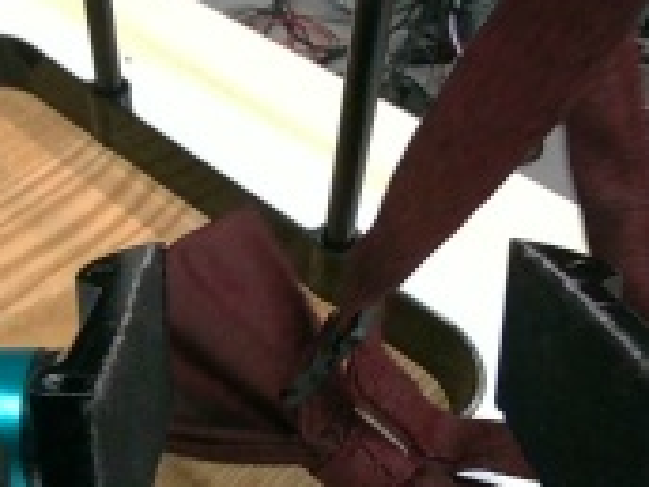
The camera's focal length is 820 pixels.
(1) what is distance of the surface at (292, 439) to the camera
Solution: about 6.7 inches
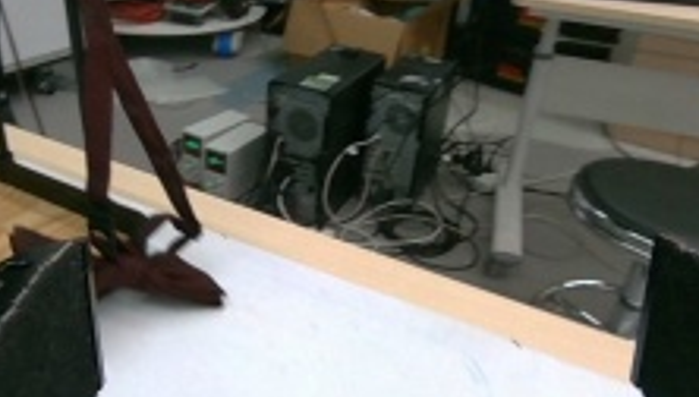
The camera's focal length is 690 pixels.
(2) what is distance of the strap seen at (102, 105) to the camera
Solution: about 13.0 inches
